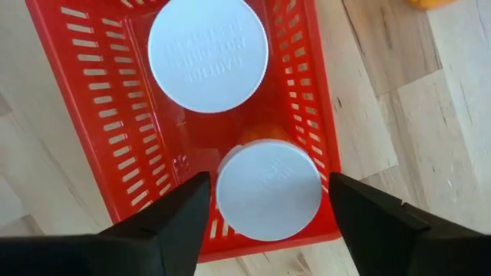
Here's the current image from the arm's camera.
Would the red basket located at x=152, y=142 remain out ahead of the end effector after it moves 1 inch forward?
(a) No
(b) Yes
(b)
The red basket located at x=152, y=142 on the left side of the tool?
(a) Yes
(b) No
(a)
